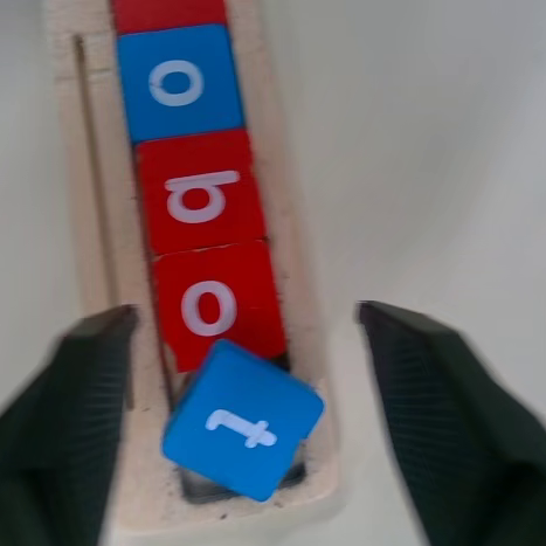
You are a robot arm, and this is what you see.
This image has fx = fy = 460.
What does the blue block at (237, 427) measure across? 28 millimeters.
How much distance separates the camera from the pale wooden tray? 123 millimeters.
Range to the red block at (216, 295)? 116 millimeters.
